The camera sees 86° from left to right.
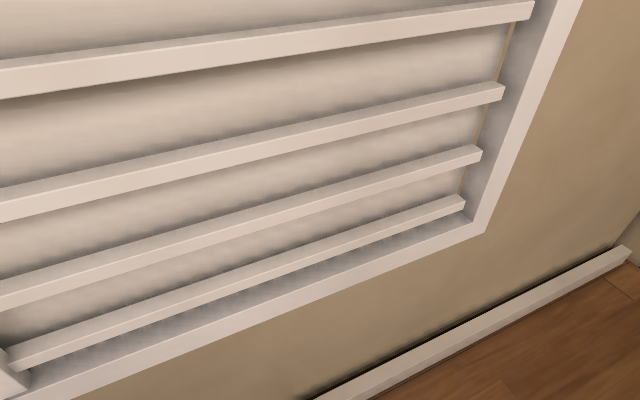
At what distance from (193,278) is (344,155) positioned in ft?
0.95

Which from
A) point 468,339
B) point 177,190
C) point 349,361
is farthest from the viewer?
point 468,339

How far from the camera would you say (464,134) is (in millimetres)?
589

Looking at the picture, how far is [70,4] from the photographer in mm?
279

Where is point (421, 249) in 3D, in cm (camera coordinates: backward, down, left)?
(-64.7, 9.3, -19.0)

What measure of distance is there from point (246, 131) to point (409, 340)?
3.817ft

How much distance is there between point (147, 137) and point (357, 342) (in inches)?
37.90

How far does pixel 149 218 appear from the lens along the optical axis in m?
0.42

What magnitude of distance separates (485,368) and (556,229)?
581 mm

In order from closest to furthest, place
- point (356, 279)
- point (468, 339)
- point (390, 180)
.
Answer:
point (390, 180) → point (356, 279) → point (468, 339)

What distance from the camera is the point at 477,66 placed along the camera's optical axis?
0.51 metres

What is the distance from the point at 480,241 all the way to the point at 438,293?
231 mm

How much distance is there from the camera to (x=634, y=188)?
4.515ft

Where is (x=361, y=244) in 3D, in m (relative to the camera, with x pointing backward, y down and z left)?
(-0.581, 0.075, -0.070)

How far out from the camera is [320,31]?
338mm

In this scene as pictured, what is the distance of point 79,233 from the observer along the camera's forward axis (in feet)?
1.31

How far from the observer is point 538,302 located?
1.43 metres

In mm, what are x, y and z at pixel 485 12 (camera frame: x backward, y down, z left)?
(-409, -222, -196)

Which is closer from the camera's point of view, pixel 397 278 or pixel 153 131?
pixel 153 131

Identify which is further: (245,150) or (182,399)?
(182,399)

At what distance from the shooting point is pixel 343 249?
0.57 meters

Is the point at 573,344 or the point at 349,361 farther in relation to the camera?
the point at 573,344

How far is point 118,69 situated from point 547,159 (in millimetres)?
1021
